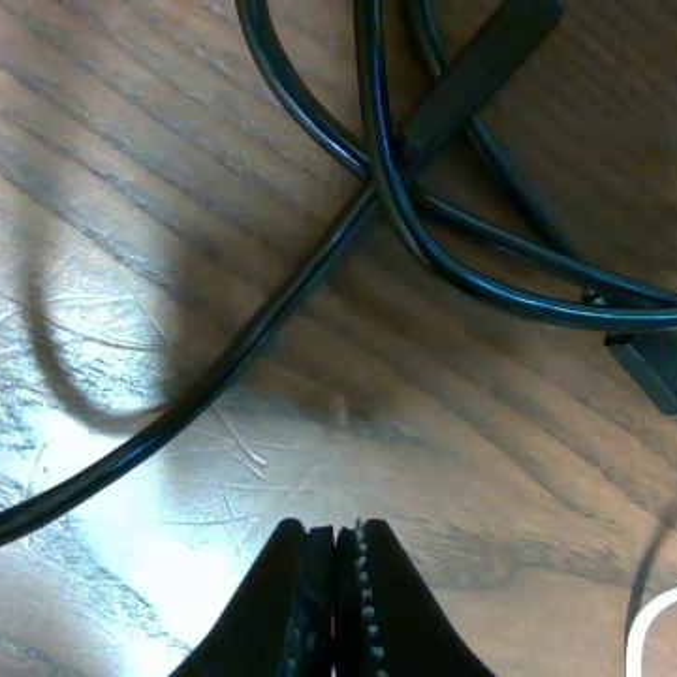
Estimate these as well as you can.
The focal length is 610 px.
Operator: Should the robot move its gripper left or right to get away from the black plug near x=661, y=377?
Robot: left
Operator: Suppose the gripper extends 0.061m forward. Do the fingertips end up short of the point level with the black plug near x=661, y=377?
Robot: No.
